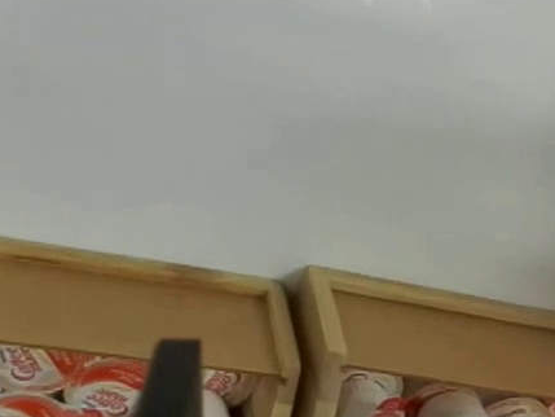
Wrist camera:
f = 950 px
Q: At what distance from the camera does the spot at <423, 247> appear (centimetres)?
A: About 37.0 centimetres
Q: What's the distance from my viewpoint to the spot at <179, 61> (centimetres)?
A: About 31.1 centimetres
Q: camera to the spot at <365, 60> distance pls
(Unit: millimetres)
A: About 319 millimetres
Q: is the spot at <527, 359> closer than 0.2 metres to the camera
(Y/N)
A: N
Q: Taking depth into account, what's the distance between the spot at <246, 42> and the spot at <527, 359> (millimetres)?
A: About 167 millimetres
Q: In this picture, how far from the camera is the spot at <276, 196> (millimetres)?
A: About 346 millimetres
